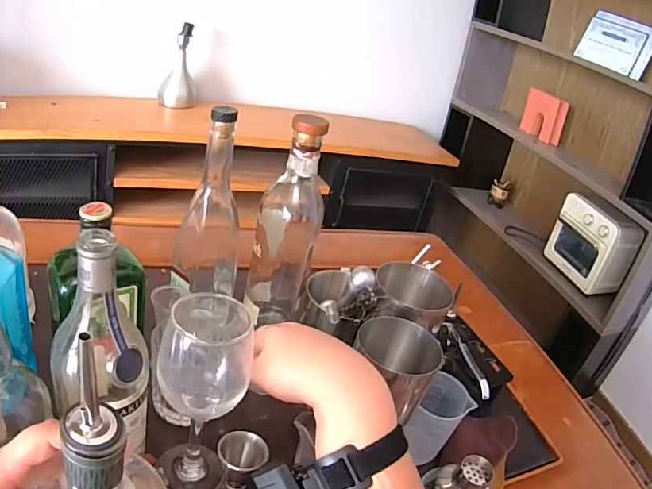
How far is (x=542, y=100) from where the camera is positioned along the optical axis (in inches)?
72.57

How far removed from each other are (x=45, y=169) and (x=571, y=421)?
1473 mm

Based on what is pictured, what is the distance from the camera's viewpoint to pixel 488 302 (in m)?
0.870

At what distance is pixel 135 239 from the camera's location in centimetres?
75.8

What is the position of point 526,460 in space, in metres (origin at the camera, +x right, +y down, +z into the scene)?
(0.277, 0.278, 0.563)

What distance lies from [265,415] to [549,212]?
1.920 metres

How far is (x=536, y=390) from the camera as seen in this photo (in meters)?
0.687

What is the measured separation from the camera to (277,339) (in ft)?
1.265

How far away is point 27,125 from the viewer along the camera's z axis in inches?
47.75

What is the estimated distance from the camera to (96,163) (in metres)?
1.356

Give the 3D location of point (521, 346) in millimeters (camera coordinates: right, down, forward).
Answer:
(338, 169, 772)

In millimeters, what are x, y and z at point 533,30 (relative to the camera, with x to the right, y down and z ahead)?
(979, -941, 1922)

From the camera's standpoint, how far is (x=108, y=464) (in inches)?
7.86

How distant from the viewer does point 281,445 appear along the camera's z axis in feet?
1.592
